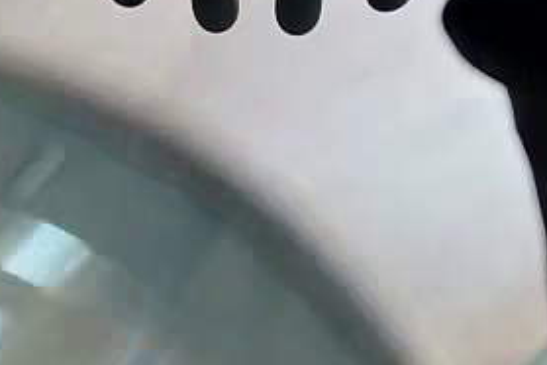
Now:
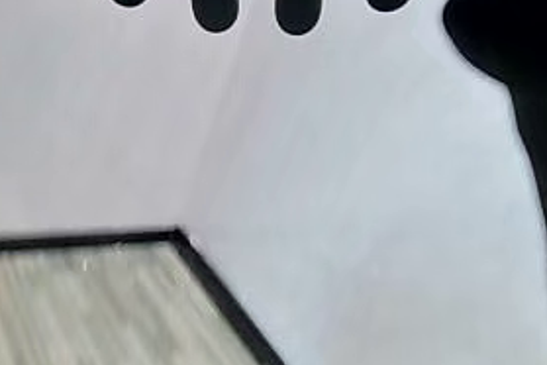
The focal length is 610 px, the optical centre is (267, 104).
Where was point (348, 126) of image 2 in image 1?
[275, 77]
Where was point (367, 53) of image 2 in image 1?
hidden
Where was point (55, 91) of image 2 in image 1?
out of view
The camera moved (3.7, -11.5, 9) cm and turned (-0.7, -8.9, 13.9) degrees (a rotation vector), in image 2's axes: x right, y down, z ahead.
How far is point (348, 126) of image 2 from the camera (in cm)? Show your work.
In image 1: (275, 77)
Lens distortion: small
With the camera's turn undone = (275, 77) rotated by (0.7, 8.9, -13.9) degrees = (362, 56)
Disparity in y = 56 - 126 = -70 px
Pixels from centre = 56 - 104 = -48 px
Depth = (focal length * move down - pixels from centre * move ahead) / disparity = (610 * (-11.5) - (-48) * 9) / (-70) = (-7015 - (-432)) / (-70) = -6583 / (-70) = 94.0 cm
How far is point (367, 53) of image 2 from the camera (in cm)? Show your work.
In image 1: hidden, so can't triangulate
Depth ~ 93.0 cm
